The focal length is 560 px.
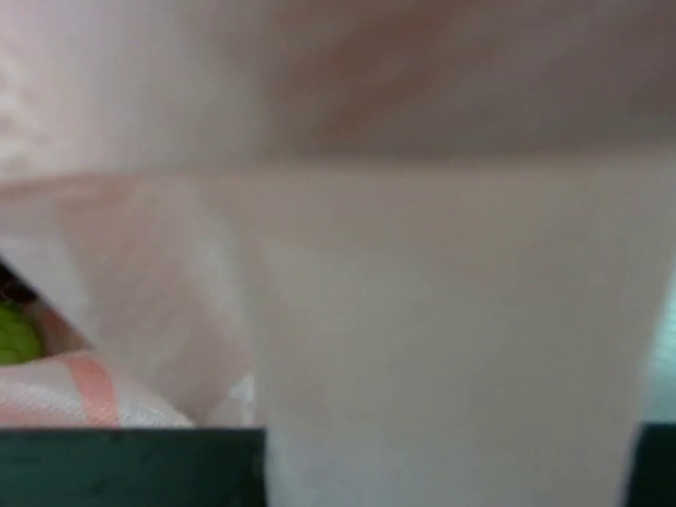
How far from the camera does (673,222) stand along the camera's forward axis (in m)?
0.180

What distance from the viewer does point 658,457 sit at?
3.1 centimetres

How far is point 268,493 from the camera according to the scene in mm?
48

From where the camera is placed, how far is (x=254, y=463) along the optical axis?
0.142 ft

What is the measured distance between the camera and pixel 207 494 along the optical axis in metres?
0.042

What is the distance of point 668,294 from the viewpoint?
176 millimetres

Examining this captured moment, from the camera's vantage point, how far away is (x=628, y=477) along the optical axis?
0.031 meters

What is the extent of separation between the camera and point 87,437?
0.114 ft

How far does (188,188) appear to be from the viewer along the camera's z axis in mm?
228
